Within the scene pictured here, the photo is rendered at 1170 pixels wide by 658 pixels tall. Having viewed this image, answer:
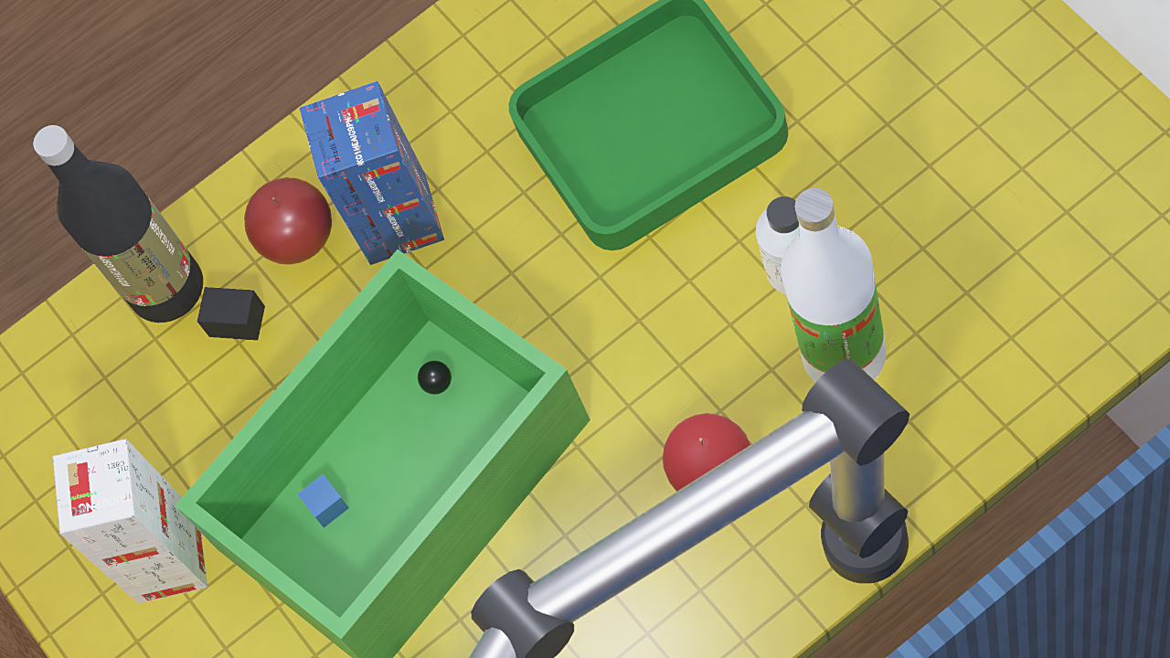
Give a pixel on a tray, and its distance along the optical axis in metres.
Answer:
(648, 121), 2.361 metres

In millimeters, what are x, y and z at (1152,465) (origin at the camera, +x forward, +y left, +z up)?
(1876, -428, -103)

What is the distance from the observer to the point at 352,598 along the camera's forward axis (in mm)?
2220

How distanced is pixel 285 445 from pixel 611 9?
54.4cm

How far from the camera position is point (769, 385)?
2.235m

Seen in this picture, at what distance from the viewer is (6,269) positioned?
3.494 m

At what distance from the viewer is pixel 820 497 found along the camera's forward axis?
2.064 meters

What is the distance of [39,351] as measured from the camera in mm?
2380

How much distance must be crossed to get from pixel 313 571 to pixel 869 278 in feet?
1.888

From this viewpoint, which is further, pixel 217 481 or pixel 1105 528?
pixel 217 481

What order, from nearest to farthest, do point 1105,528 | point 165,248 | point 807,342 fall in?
point 1105,528, point 807,342, point 165,248

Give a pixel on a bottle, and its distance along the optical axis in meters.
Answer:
[832, 291], 2.040 meters

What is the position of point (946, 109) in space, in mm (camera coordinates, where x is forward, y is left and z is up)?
(2314, -337, 205)

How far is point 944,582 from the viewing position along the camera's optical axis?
3.077 meters

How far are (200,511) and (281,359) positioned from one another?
22.7 centimetres

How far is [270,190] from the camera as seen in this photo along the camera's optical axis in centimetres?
232.1

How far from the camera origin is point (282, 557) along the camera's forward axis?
88.47 inches

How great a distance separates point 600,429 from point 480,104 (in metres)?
0.364

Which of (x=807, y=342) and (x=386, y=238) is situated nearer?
(x=807, y=342)
